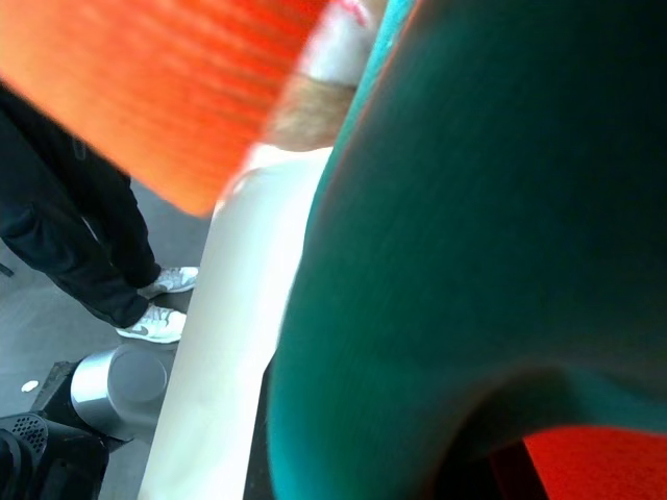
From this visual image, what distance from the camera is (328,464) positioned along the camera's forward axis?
0.214 ft

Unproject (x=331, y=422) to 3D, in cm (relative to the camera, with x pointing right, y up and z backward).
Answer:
(0.1, -2.7, -6.4)

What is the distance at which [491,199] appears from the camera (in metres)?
0.055

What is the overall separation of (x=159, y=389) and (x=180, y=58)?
35.2cm

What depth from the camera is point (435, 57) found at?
2.06 inches

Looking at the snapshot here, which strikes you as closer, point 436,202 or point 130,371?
point 436,202

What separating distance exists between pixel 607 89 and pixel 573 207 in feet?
0.050

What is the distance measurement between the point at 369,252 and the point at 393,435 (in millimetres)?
29

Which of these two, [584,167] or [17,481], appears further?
[17,481]

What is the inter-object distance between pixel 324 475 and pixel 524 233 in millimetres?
48

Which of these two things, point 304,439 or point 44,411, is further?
point 44,411

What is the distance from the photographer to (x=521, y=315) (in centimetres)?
6.0

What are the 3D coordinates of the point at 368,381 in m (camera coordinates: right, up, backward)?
(0.006, -0.020, -0.062)

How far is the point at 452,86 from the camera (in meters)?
0.052

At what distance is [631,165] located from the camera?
5.3 centimetres

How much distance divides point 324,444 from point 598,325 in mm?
46

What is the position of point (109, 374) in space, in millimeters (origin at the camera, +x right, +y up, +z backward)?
(-176, -101, -329)

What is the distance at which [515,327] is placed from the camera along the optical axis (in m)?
0.061

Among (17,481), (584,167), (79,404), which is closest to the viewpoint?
(584,167)

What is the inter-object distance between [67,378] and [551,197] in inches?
14.53

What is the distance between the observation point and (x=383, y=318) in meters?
0.060

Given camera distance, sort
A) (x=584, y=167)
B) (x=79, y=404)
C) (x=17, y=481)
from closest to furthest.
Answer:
1. (x=584, y=167)
2. (x=17, y=481)
3. (x=79, y=404)

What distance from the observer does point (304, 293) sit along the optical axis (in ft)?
0.208
